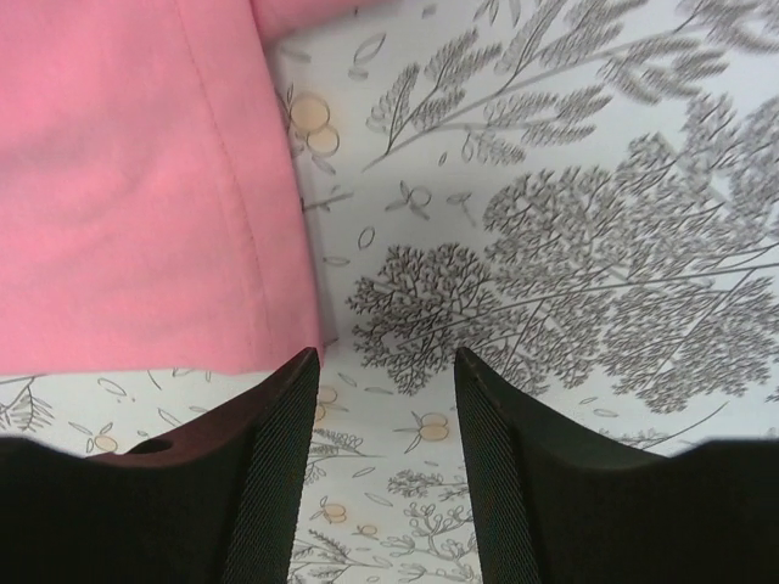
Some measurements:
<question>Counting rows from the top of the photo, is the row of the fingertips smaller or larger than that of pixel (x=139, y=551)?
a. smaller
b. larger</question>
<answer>a</answer>
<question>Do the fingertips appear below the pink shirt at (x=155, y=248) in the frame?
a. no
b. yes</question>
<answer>b</answer>
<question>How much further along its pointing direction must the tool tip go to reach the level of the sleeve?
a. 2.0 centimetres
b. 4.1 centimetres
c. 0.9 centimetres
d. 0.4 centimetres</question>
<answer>b</answer>
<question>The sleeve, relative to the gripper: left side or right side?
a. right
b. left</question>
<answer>b</answer>
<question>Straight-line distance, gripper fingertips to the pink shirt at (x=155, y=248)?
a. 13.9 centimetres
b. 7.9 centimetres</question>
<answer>b</answer>
